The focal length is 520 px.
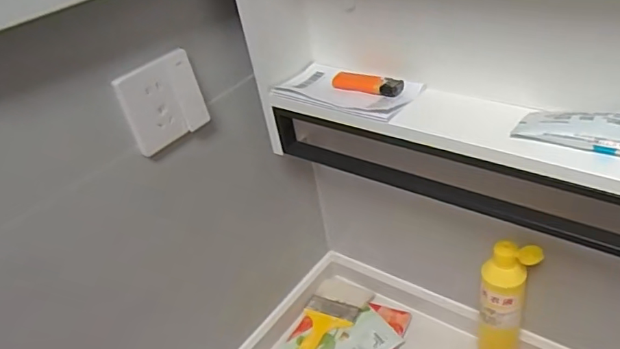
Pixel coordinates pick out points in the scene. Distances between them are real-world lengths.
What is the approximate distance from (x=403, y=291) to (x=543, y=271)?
23.0 cm

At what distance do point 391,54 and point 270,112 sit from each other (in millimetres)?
161

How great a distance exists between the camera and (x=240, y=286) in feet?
2.52

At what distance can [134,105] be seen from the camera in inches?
20.90

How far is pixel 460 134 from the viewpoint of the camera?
489 millimetres

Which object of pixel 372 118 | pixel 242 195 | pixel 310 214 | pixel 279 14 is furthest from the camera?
pixel 310 214

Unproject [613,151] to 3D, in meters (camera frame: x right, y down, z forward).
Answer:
(0.256, -0.019, 0.413)

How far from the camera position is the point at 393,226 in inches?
33.54

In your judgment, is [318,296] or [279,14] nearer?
[279,14]

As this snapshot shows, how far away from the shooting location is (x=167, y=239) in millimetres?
659

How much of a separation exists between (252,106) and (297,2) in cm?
14.0

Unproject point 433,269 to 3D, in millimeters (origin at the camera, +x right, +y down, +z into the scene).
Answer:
(211, 161, 860)

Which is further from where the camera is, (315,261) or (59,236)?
(315,261)

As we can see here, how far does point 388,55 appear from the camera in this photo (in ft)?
2.03

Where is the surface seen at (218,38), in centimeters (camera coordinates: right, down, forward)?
(-9.8, -14.9, 58.2)

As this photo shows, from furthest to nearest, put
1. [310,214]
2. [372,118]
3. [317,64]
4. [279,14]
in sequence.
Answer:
[310,214], [317,64], [279,14], [372,118]

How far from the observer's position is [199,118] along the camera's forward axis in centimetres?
59.4

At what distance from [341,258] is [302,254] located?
0.09 m

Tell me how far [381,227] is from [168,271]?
0.35 m

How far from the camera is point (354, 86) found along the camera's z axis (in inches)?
22.89

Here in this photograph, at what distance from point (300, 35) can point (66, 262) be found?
0.37 meters

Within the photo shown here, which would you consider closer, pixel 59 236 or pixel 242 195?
pixel 59 236

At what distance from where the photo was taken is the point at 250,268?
2.539 feet
